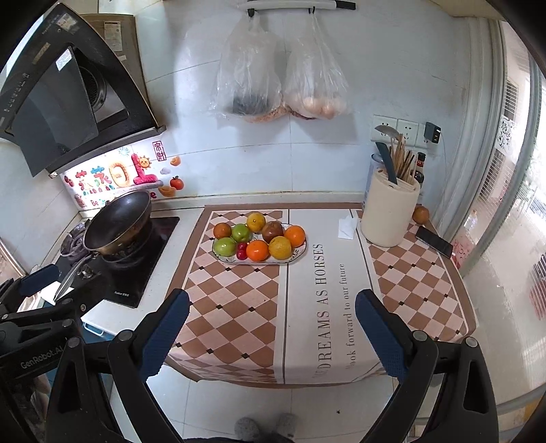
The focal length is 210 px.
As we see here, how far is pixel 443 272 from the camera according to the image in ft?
1.590

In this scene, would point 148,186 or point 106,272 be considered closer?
point 106,272

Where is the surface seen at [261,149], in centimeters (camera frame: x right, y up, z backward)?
(-3.4, 26.7, -64.9)

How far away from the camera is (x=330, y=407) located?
796 mm

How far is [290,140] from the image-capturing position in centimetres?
62.2

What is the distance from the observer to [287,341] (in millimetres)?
419

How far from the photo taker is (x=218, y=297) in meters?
0.514

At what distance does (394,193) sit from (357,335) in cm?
36.1

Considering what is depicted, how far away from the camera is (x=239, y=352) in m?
0.405

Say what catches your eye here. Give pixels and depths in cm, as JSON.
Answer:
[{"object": "cream utensil holder", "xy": [389, 213], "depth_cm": 51.0}, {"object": "black wok", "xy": [118, 223], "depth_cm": 66.2}, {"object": "folded tissue", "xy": [347, 228], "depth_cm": 63.7}, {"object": "white oval plate", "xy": [300, 251], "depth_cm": 57.8}, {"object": "brownish fruit", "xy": [272, 231], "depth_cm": 59.4}, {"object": "phone", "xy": [433, 241], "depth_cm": 56.8}]

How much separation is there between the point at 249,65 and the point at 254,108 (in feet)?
0.388

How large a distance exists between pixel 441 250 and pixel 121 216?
1.174 metres

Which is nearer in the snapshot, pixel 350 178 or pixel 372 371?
pixel 372 371

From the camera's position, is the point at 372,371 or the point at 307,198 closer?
the point at 372,371

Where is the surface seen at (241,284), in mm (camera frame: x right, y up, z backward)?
(-80, -139, -540)

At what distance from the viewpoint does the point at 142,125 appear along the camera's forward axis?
0.494 metres

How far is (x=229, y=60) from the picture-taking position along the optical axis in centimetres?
36.8

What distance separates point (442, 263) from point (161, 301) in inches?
33.99
